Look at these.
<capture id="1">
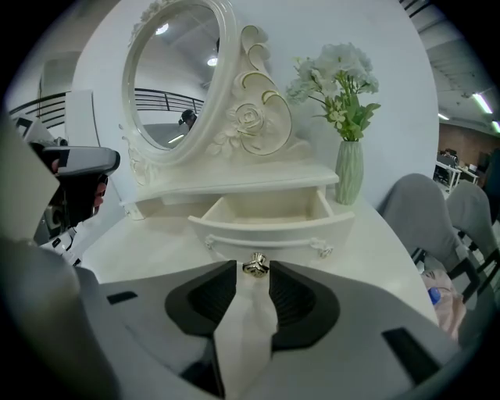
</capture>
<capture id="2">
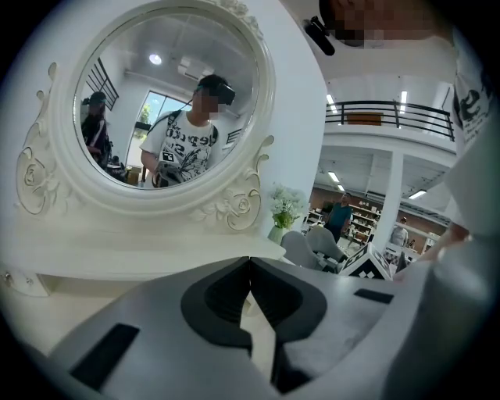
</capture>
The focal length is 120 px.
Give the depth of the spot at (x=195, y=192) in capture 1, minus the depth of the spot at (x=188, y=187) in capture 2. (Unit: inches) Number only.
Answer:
-1.5
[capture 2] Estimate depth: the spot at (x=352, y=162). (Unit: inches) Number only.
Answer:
102.9
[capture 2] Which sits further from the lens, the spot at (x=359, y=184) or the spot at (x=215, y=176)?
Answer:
spot at (x=359, y=184)
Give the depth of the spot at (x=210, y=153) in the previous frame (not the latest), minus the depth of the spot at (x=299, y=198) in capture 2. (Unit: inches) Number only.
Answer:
-2.9
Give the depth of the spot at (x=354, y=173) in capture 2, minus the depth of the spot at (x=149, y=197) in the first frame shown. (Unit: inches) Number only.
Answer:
117.2
